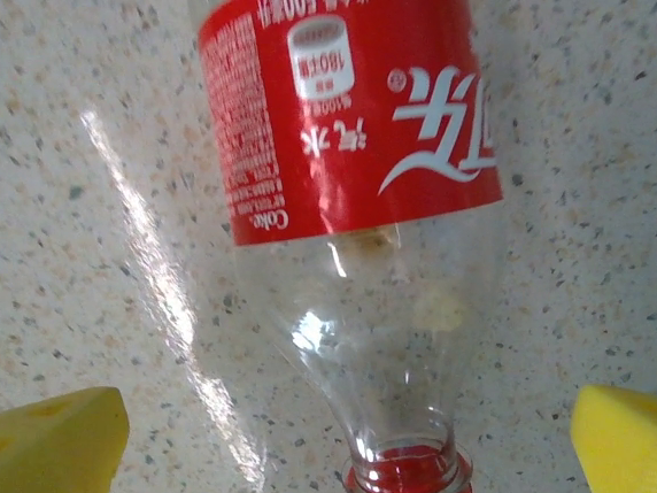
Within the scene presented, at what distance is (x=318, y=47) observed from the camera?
0.245 ft

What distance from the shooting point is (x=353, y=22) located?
0.074 meters

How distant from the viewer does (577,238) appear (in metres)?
0.136

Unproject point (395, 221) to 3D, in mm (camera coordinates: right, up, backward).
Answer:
(12, 4, -79)

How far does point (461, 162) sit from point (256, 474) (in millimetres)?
119

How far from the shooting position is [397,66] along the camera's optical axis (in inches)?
2.98

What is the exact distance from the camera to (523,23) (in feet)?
0.431

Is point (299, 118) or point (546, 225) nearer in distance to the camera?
point (299, 118)

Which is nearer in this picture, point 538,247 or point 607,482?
point 607,482

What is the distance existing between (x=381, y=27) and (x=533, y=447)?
0.441ft

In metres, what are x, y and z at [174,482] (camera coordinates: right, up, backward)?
(-0.050, -0.076, -0.147)

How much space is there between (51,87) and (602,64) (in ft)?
0.550

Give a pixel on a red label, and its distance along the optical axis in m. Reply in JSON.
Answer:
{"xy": [339, 99], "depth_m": 0.075}

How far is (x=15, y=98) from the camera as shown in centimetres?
13.9

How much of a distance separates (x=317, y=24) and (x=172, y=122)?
7.8 centimetres

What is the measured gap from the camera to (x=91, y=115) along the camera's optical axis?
0.138 m

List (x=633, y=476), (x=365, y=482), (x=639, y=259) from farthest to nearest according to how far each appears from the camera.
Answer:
(x=639, y=259) → (x=365, y=482) → (x=633, y=476)

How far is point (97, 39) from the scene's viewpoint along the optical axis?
0.136 m
